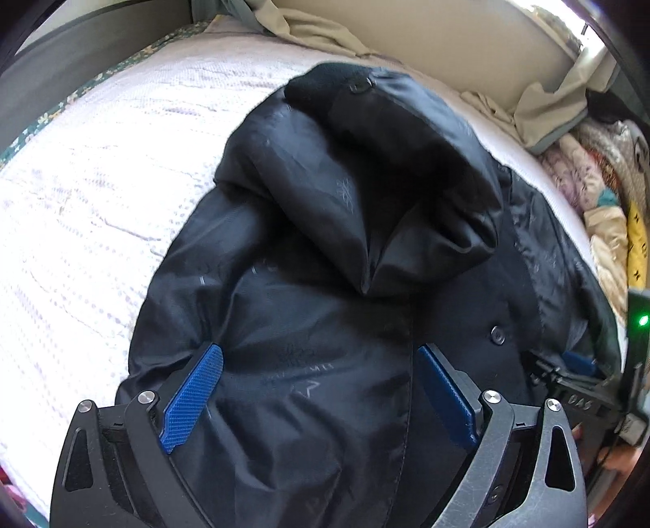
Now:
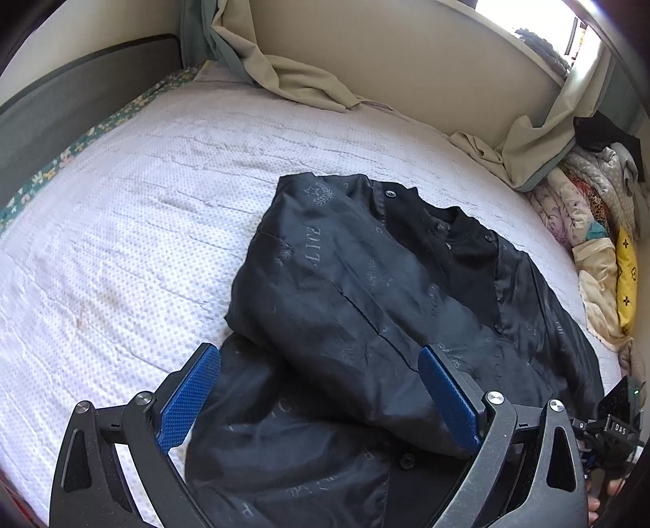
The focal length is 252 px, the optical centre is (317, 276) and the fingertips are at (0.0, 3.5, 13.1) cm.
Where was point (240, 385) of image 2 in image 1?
[218, 228]
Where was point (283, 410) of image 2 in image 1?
[269, 268]
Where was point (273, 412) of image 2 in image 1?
[253, 268]
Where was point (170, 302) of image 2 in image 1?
[161, 176]
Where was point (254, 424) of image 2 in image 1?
[231, 280]
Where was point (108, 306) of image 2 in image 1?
[94, 188]
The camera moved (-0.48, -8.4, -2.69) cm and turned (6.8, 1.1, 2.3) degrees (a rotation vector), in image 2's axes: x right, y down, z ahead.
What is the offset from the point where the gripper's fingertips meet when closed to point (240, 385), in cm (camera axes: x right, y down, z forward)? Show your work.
Same point in image 1: (218, 228)
Lens distortion: too large to triangulate
Depth ~ 15.1 cm
Right of the camera ~ -5.1 cm
Down from the camera ~ 7.2 cm
Offset = (right, down, depth) - fingertips = (-5.1, 7.2, 15.1) - (0.0, 3.5, 13.1) = (-5.1, 3.7, 2.0) cm
Between the fingers? no
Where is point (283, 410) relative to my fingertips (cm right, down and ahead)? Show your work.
Same point in image 1: (269, 268)
Lens distortion: too large to triangulate
Depth ~ 15.3 cm
Right of the camera ~ -2.3 cm
Down from the camera ~ 9.0 cm
Offset = (right, down, depth) - fingertips = (-2.3, 9.0, 15.3) - (0.0, 3.5, 13.1) = (-2.3, 5.5, 2.2) cm
Between the fingers? no
